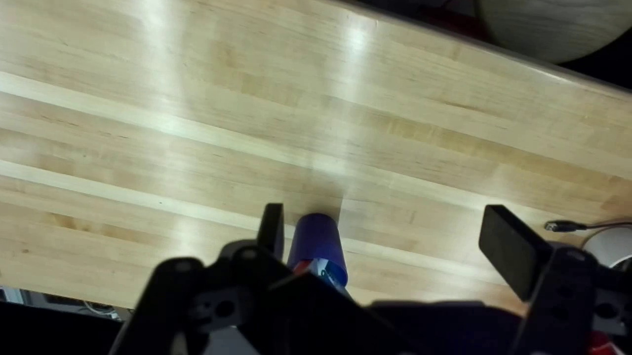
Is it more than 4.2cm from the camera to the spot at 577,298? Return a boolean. true
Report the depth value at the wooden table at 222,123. 43.4cm
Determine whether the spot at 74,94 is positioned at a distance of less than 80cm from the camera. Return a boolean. true
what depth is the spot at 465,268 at 58.1cm
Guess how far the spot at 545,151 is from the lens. 45.2cm
